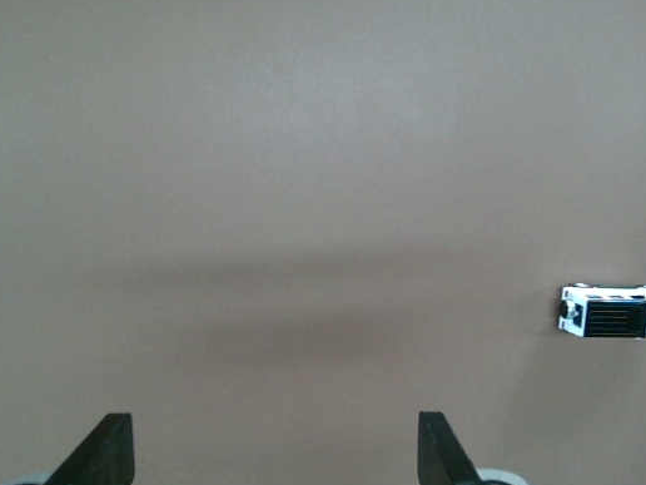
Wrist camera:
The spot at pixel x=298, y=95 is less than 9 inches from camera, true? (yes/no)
no
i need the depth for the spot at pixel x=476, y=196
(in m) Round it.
about 0.55 meters
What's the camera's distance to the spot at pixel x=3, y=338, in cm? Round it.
about 55 centimeters
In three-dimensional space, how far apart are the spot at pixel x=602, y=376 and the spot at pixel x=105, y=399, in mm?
about 591 millimeters
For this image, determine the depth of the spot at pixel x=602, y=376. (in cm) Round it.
about 58 centimeters
